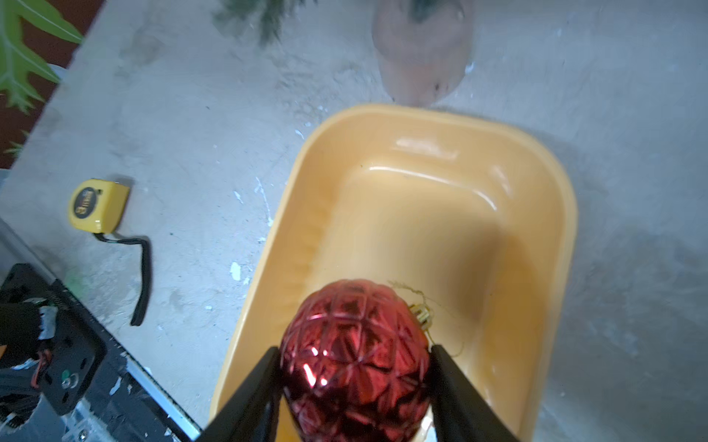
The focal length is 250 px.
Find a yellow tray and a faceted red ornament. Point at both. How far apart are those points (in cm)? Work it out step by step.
Yellow tray: at (429, 201), depth ≈ 20.5 cm
Faceted red ornament: at (355, 360), depth ≈ 7.1 cm
Difference in the image plane ≈ 8.1 cm
Depth difference = 20.5 - 7.1 = 13.4 cm
Total distance = √(difference in the image plane² + depth difference²) = √(8.1² + 13.4²) = 15.7 cm
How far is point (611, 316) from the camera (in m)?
0.165
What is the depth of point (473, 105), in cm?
21.5
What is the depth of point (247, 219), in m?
0.254
